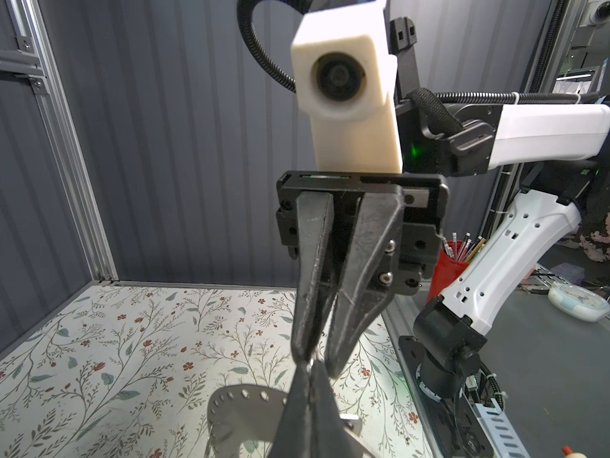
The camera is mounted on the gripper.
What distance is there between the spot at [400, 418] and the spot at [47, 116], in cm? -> ~85.3 cm
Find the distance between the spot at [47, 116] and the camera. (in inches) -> ~21.4 in
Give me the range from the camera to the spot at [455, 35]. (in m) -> ~0.509 m
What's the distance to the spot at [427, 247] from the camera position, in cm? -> ~15.6 cm
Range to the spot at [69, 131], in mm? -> ~570 mm
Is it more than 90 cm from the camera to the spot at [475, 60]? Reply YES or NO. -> NO
